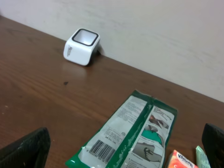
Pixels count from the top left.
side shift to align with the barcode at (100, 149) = left: 4 cm
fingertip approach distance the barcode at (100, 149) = 11 cm
